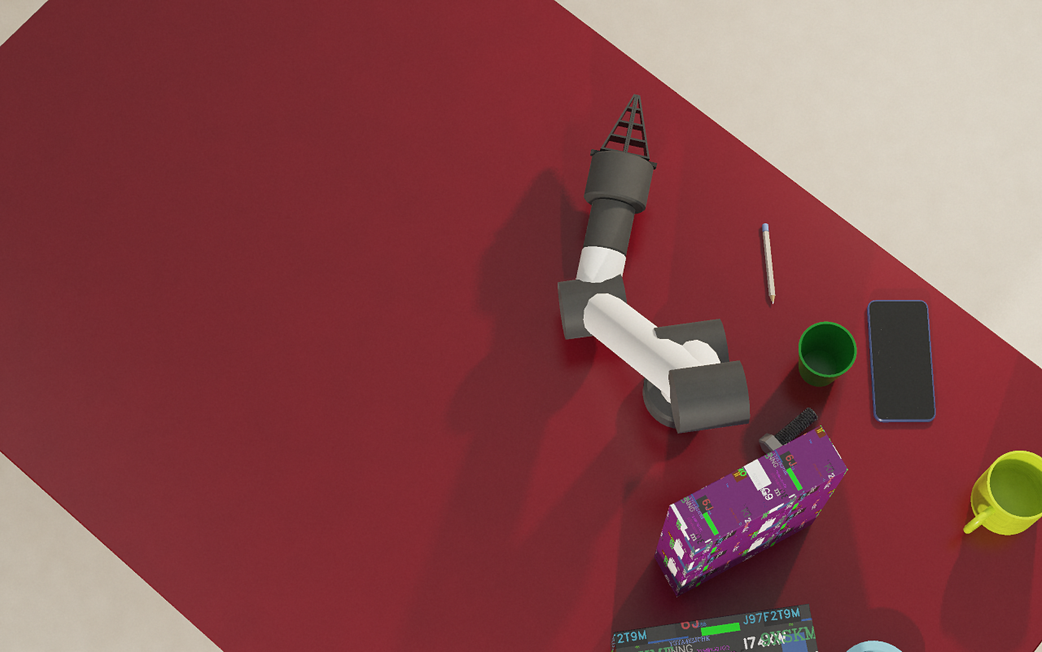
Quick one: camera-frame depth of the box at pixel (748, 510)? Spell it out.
Two hundred two centimetres.

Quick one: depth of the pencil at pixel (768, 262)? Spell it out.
Two hundred forty centimetres.

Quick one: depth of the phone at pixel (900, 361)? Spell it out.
Two hundred thirty-six centimetres.

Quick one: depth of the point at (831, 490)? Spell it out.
Two hundred eleven centimetres.

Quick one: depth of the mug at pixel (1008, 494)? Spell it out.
Two hundred thirty-one centimetres.

